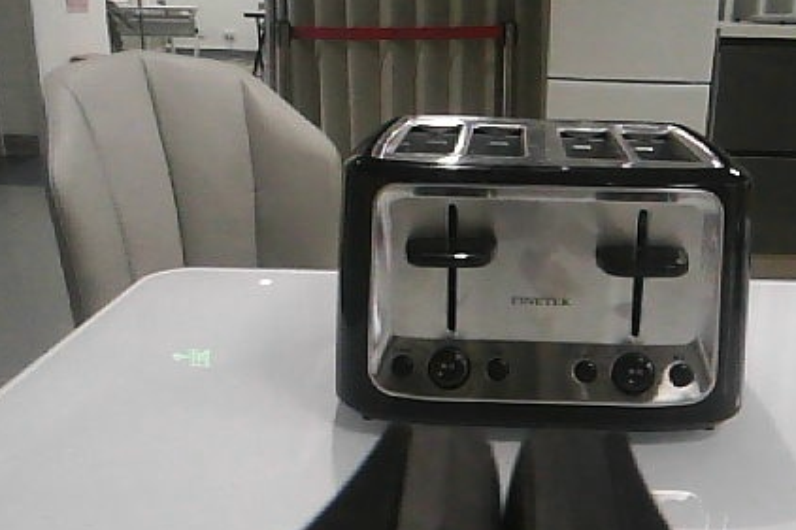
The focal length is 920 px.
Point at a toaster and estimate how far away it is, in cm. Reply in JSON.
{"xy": [546, 272], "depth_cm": 56.8}
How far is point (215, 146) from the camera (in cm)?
162.0
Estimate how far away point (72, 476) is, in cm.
53.6
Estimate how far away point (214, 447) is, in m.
0.57
